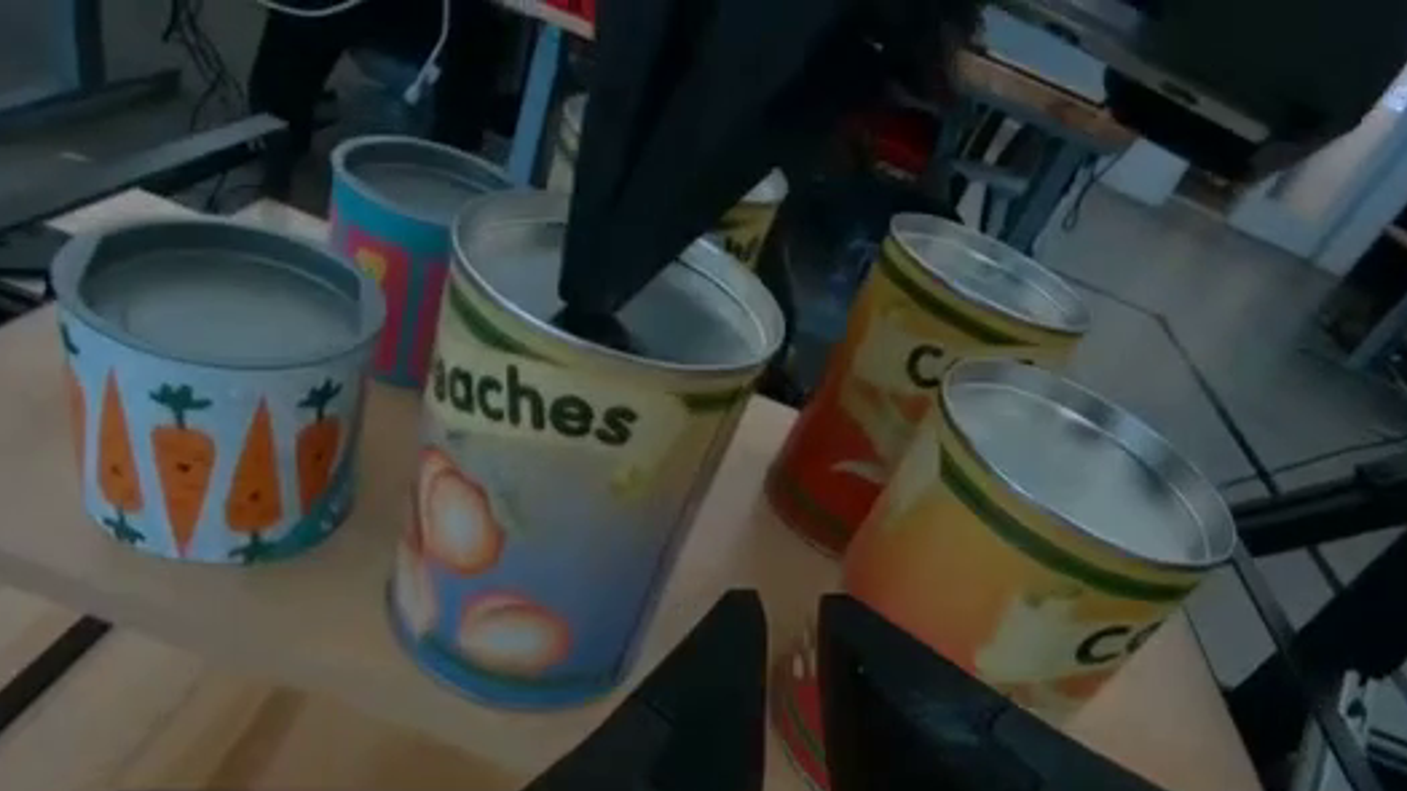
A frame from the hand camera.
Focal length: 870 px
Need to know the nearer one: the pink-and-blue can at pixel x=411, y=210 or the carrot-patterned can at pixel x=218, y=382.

The carrot-patterned can.

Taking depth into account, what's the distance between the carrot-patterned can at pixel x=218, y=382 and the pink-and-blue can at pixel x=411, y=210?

10.8 cm.

